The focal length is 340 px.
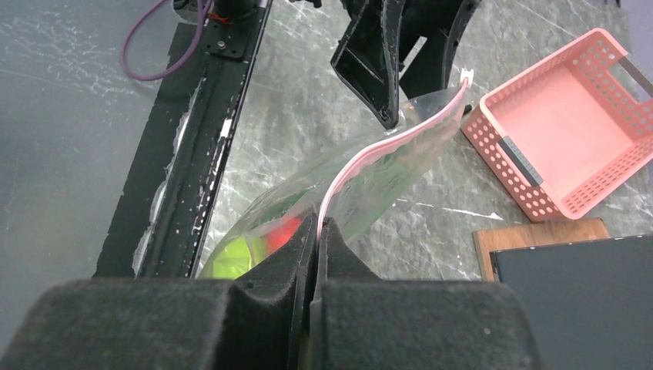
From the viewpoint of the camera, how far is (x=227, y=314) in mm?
34

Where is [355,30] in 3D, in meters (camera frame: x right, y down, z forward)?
(0.019, -0.128, 0.280)

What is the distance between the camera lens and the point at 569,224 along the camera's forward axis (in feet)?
1.70

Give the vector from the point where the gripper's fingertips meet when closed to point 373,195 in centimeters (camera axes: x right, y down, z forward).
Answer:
(3.0, -1.2, 5.0)

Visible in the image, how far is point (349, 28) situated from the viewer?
28.5 cm

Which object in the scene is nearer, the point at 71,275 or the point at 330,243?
the point at 330,243

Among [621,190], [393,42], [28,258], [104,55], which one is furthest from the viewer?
[621,190]

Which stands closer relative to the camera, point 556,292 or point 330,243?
point 330,243

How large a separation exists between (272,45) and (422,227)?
1.253 ft

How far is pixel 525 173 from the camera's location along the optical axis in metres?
0.46

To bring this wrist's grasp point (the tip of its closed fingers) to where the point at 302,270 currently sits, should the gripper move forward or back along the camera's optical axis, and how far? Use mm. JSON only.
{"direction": "back", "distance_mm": 62}

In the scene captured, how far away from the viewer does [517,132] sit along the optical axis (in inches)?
22.29

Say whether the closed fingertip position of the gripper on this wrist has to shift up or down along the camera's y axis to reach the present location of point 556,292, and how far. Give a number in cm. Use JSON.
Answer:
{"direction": "down", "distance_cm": 5.7}

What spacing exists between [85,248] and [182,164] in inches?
6.34

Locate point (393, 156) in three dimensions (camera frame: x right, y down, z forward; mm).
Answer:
(35, -16, 195)

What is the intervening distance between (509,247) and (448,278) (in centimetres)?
10.4

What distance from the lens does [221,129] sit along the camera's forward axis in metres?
0.50

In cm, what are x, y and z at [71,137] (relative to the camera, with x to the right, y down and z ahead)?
(-36.9, -6.5, 46.9)

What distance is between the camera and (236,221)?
0.47m

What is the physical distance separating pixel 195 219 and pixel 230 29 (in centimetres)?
31.3

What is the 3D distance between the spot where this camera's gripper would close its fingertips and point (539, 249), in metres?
0.18

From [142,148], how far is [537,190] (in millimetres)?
567

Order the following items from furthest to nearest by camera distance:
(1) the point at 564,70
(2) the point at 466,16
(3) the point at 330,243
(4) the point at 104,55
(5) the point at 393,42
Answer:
1. (1) the point at 564,70
2. (4) the point at 104,55
3. (2) the point at 466,16
4. (5) the point at 393,42
5. (3) the point at 330,243

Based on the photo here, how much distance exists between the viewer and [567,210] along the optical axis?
446mm

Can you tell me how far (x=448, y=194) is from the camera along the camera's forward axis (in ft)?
1.70

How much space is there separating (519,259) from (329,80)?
40.9cm

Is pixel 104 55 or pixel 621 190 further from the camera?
pixel 621 190
